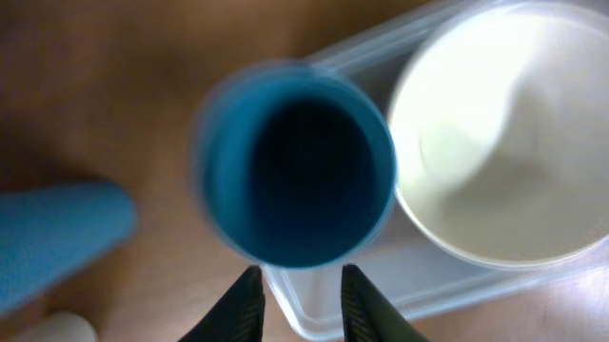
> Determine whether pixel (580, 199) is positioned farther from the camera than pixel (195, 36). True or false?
false
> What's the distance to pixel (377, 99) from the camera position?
Looks like 28.6 cm.
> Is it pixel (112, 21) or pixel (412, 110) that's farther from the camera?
It would be pixel (112, 21).
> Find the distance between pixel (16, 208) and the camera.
22.9 cm, roughly.
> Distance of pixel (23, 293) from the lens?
Somewhere near 22.1 cm.
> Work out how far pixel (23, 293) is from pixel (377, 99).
The distance is about 31.8 cm.
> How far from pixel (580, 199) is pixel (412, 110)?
~13.1 cm
